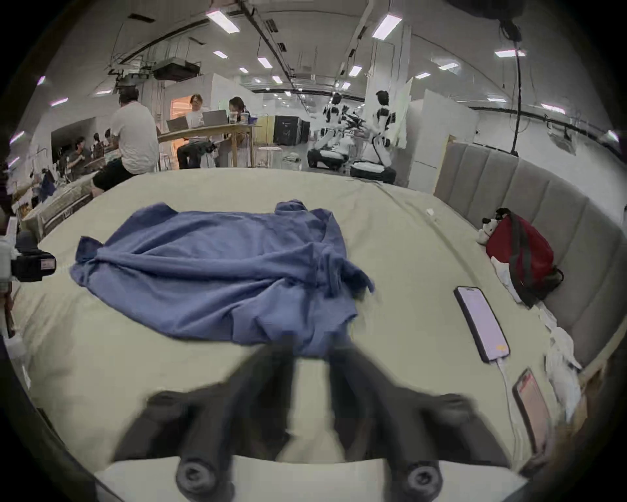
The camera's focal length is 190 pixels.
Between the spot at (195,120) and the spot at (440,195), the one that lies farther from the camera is the spot at (195,120).
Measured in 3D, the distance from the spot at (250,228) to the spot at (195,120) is 2363 millimetres.
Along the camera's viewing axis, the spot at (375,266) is 318 millimetres out.
